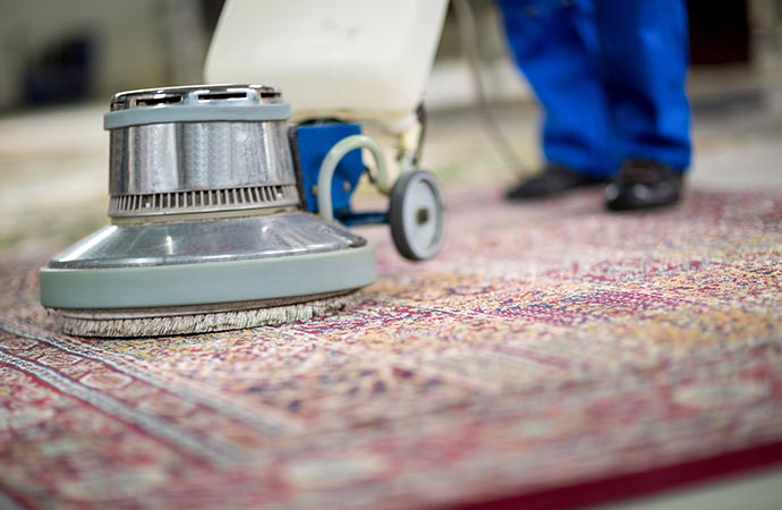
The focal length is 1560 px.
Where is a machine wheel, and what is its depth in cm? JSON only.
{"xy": [416, 215], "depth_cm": 229.8}
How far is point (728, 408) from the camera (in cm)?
153.7
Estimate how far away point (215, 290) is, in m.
2.005
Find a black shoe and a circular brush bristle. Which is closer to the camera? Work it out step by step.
Black shoe: at (550, 184), depth: about 342.3 cm
Circular brush bristle: at (205, 320), depth: about 203.8 cm
Depths: 203.8 < 342.3
Closer: circular brush bristle
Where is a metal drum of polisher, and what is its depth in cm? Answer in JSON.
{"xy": [203, 223], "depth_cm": 206.0}
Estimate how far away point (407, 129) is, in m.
2.419
